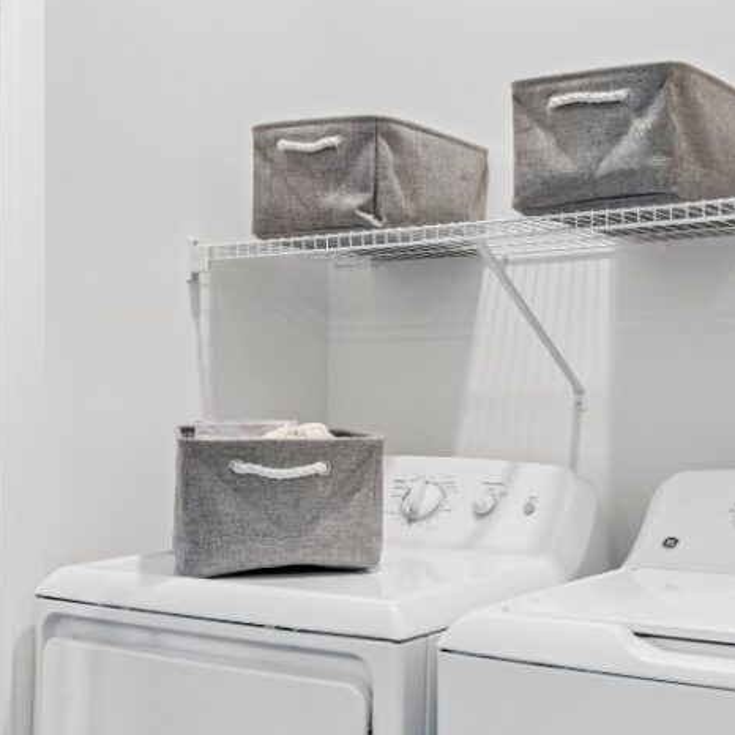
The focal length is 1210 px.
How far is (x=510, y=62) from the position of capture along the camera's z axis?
2.37 metres

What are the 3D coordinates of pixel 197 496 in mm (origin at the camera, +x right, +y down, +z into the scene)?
(-235, 182, 1739)

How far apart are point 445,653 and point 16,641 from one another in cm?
77

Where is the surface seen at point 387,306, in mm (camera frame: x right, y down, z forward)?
(45, -125, 2536)

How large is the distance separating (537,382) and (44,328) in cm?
89

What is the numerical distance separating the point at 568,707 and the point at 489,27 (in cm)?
151

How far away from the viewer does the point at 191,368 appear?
2291mm

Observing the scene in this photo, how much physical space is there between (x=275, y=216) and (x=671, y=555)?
0.92 m

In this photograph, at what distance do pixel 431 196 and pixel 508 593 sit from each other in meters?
0.78

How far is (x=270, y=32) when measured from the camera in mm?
2514

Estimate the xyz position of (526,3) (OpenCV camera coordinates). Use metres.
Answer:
(0.31, -0.71, 2.37)

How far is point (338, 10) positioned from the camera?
2.65 m

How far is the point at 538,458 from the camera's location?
7.54 feet

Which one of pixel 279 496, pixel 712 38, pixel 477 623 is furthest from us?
pixel 712 38

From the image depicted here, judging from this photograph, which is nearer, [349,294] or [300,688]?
[300,688]

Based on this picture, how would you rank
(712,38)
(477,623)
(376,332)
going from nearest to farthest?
(477,623) < (712,38) < (376,332)

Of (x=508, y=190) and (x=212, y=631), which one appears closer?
(x=212, y=631)

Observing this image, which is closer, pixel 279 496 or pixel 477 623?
pixel 477 623

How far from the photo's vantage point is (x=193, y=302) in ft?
7.56

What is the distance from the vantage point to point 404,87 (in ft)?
8.32

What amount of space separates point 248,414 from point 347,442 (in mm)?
675

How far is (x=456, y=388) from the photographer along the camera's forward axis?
7.92ft

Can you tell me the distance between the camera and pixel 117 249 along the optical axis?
2142mm
